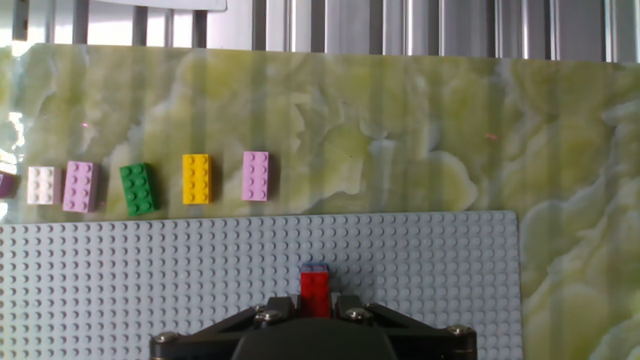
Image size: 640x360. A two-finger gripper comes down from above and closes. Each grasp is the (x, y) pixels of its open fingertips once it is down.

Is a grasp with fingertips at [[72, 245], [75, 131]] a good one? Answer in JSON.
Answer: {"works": true}

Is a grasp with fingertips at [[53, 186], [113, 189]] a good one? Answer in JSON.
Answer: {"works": false, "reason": "blocked"}

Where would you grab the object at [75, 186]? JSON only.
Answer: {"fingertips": [[80, 222], [86, 154]]}

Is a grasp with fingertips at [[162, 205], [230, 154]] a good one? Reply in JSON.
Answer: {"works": false, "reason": "slips"}

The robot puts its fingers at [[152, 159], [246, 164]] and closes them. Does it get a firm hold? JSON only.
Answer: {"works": false, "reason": "blocked"}

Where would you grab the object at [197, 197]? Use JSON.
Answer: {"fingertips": [[168, 174], [227, 181]]}

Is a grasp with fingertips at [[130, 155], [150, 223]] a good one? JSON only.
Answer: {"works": true}

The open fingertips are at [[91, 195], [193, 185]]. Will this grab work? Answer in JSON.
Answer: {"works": false, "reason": "blocked"}

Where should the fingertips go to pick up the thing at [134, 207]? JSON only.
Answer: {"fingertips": [[110, 196], [171, 182]]}

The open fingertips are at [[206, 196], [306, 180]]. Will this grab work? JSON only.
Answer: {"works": false, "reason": "blocked"}

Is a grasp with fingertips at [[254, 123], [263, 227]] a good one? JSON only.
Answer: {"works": true}

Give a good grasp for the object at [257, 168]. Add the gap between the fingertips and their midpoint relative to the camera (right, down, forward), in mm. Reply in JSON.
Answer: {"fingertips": [[227, 175], [285, 176]], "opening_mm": 38, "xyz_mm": [-43, 0, 295]}

